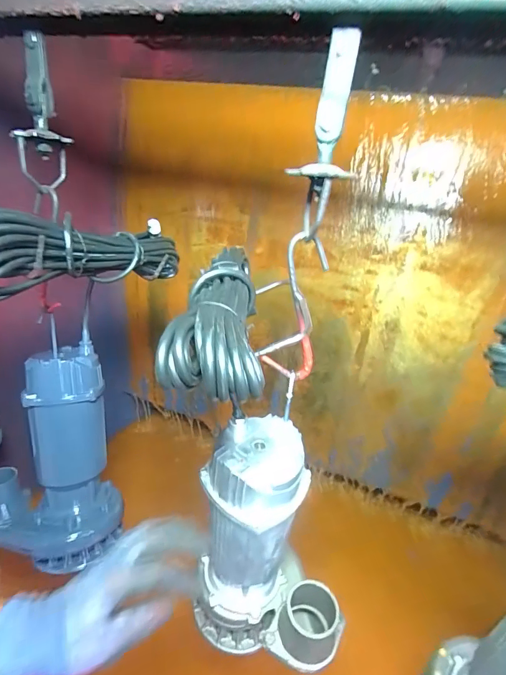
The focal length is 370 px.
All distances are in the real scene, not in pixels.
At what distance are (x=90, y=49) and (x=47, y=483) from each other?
99.2 centimetres

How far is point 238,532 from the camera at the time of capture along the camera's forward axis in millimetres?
479

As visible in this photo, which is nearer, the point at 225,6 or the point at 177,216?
the point at 225,6

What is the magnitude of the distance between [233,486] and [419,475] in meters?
1.06

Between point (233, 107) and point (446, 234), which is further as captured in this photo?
point (233, 107)

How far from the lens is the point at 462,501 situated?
1256mm

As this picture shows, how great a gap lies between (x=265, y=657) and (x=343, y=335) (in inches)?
36.71

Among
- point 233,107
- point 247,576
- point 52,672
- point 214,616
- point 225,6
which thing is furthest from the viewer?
point 233,107

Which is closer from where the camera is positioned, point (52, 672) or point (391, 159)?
point (52, 672)

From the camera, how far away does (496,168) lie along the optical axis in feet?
3.17

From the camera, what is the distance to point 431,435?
1241mm

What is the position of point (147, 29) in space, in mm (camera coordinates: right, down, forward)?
(-120, -349, 424)

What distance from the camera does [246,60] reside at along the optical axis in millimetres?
1216

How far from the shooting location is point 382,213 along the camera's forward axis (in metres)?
1.09

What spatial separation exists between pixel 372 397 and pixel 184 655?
0.93m

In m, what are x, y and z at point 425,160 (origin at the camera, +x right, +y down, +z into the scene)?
(0.476, -0.488, 1.028)

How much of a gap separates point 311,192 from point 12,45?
33.90 inches

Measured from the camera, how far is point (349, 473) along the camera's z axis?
1382 mm

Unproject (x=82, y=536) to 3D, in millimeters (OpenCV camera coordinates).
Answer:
(-297, 347, 651)

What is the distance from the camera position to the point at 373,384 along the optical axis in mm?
1235

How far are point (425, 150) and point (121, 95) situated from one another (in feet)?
3.05

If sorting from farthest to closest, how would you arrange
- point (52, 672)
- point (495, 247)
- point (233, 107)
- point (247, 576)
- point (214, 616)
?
point (233, 107)
point (495, 247)
point (214, 616)
point (247, 576)
point (52, 672)

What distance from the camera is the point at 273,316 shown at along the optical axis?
122.8 cm
